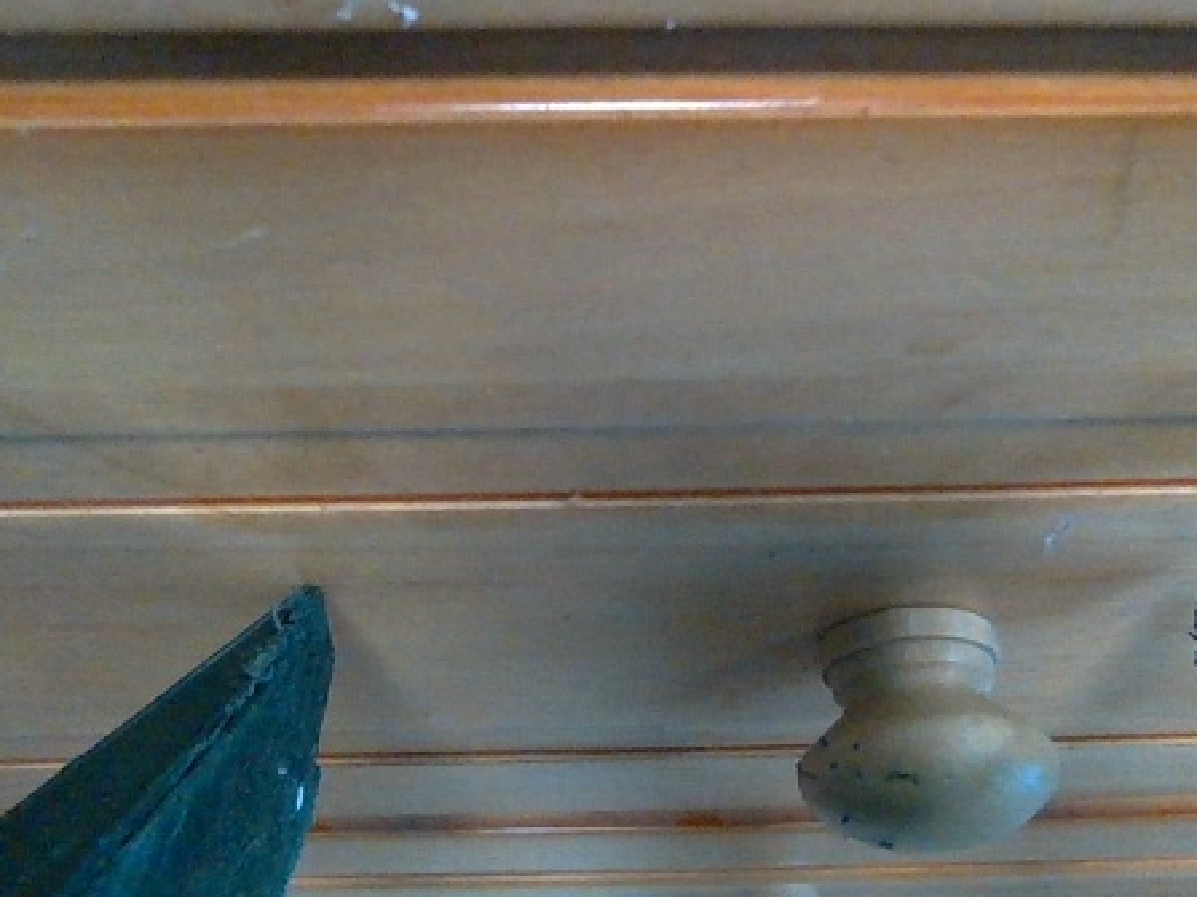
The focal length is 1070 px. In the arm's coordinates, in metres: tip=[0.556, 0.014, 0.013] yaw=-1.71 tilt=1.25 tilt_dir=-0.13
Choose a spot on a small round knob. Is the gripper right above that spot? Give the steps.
Small round knob: at (922, 769)
Going straight down, the gripper lands at: (744, 613)
Offset right in the image ≈ 0.015 m
Offset up in the image ≈ -0.013 m
Image right, in the arm's axes = (cos(yaw), sin(yaw)) = (cos(-1.71), sin(-1.71)) = (-0.139, -0.990)
Image up, in the arm's axes = (-sin(yaw), cos(yaw)) = (0.990, -0.139)
Move = offset right × image right + offset up × image up = 0.015 × (-0.139, -0.990) + (-0.013) × (0.990, -0.139) = (-0.015, -0.013) m
New position = tip + move = (0.556, 0.014) + (-0.015, -0.013) = (0.541, 0.001) m
Length of the move = √((-0.015)² + (-0.013)²) = 0.01985 m
Lined up (within 0.02 m)? 0.01985 < 0.02, so yes
